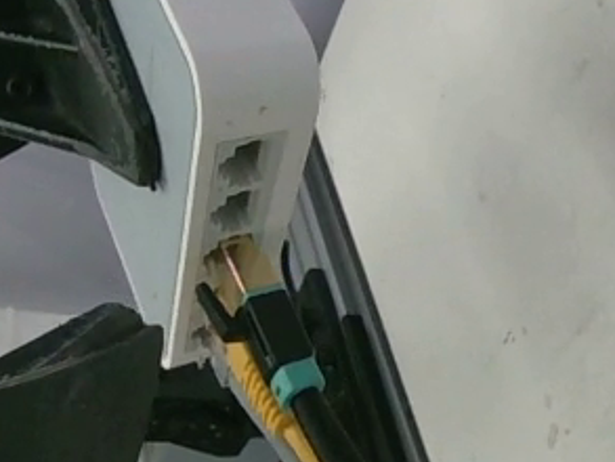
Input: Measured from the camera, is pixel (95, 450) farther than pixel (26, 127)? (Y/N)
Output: N.
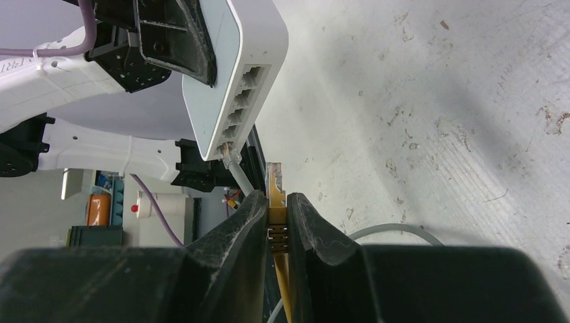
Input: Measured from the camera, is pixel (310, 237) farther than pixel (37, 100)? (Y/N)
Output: N.
